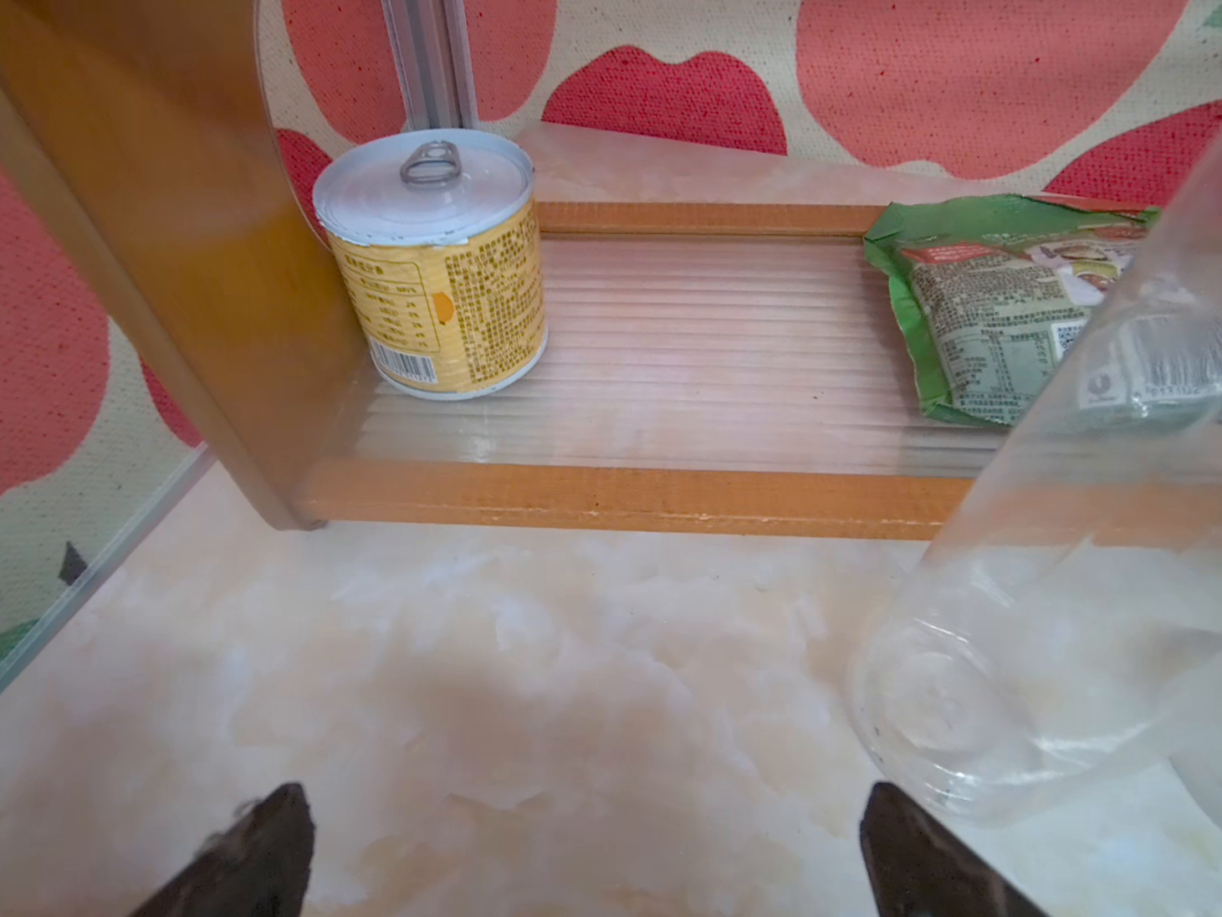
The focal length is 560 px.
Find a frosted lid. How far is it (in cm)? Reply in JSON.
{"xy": [428, 186], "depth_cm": 19.0}
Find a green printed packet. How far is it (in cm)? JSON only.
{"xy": [1003, 269], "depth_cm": 22.1}
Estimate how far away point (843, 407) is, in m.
0.23
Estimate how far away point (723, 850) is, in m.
0.14
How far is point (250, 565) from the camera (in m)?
0.20
